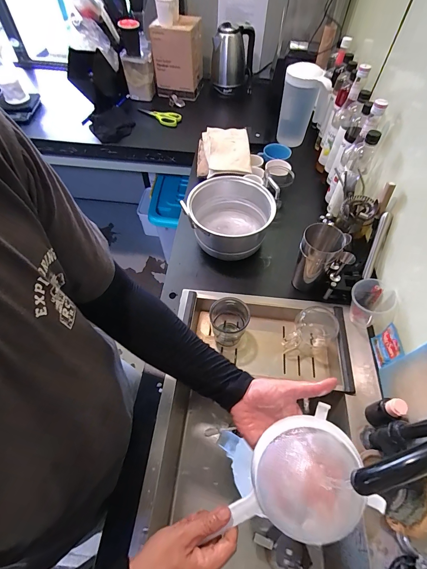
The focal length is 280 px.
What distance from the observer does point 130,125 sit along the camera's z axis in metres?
1.158

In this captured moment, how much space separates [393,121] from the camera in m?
0.716

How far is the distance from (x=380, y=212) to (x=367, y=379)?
382 mm

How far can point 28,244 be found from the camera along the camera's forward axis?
236 millimetres

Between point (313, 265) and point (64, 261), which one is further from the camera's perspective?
point (313, 265)

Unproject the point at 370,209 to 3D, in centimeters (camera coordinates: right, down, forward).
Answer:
(37.9, -18.1, 67.2)

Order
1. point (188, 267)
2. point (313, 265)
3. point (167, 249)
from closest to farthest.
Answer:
point (313, 265) → point (188, 267) → point (167, 249)

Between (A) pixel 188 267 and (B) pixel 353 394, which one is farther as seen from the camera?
(A) pixel 188 267

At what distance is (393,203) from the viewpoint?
2.041 ft

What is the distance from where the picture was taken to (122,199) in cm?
202.6

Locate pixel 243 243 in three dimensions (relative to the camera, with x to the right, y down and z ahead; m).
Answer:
(0.073, -0.100, 0.690)

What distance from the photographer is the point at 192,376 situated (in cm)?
41.8

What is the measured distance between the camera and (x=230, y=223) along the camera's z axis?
862 mm

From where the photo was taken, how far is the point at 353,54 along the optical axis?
0.908 meters

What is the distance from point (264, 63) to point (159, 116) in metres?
0.628

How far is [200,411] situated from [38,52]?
194.5 centimetres

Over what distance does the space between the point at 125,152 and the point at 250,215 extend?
0.599 m

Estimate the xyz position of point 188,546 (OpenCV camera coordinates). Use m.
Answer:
(-0.029, 0.316, 0.342)

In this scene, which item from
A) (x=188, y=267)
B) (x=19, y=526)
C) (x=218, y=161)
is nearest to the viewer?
(x=19, y=526)

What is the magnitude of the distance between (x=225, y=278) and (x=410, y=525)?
57.1cm

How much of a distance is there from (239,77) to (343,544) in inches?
64.32

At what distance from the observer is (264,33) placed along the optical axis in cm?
124.5

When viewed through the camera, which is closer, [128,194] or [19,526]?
[19,526]
